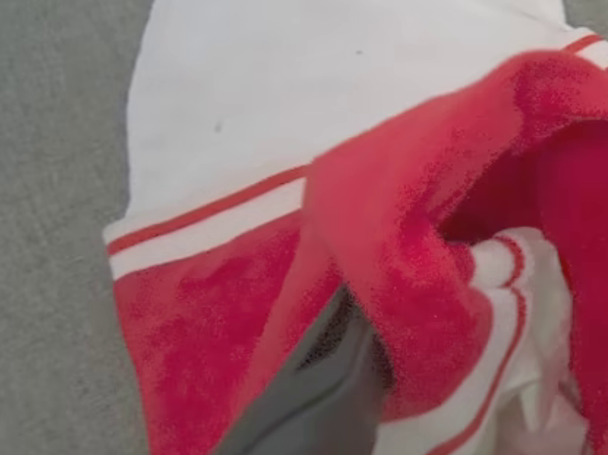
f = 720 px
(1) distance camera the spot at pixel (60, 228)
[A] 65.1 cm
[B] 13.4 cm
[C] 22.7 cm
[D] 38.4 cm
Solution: C
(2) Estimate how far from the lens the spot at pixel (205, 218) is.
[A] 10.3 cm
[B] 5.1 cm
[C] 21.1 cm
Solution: C
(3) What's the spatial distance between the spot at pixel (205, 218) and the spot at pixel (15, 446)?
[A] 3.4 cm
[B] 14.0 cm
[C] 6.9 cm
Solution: C
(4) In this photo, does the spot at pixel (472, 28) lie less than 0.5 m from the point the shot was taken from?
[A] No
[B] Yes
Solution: B
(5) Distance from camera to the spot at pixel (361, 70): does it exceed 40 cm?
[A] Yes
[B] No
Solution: B
